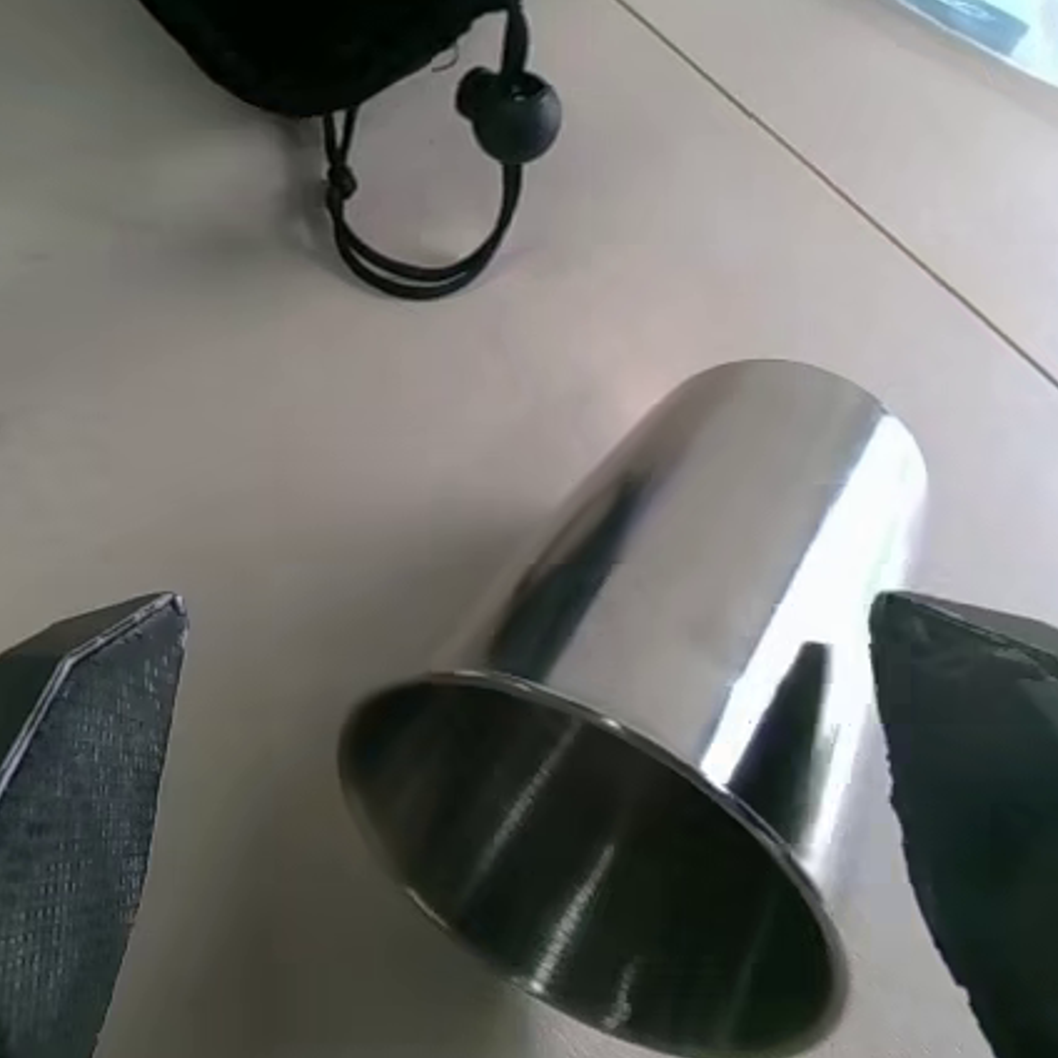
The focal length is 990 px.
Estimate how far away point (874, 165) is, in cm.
26.5
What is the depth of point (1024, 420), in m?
0.219
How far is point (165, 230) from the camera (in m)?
0.177
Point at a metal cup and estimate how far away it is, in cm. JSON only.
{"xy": [645, 724], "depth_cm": 8.9}
